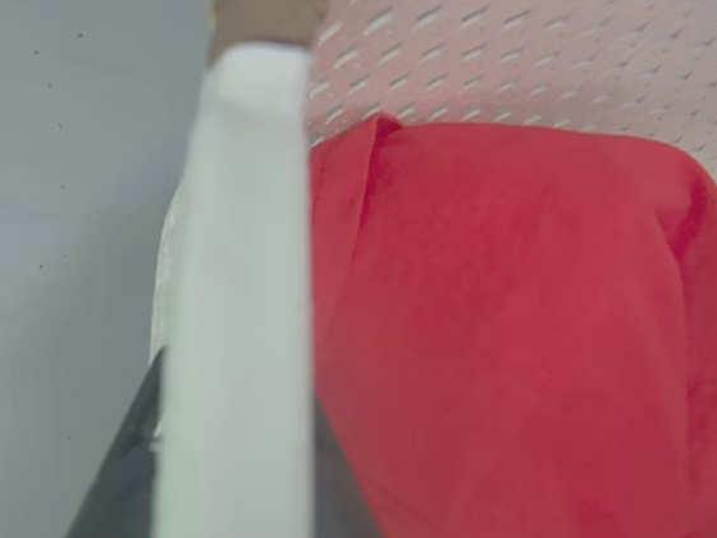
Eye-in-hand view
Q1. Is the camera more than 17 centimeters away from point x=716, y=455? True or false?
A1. True

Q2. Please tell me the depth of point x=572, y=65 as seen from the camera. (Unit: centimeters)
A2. 21.0 centimeters

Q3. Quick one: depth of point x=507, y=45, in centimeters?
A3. 19.2 centimeters

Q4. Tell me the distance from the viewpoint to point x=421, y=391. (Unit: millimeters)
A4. 179 millimeters

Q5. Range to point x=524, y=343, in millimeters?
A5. 190 millimeters

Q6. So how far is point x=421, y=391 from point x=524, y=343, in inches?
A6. 1.3 inches

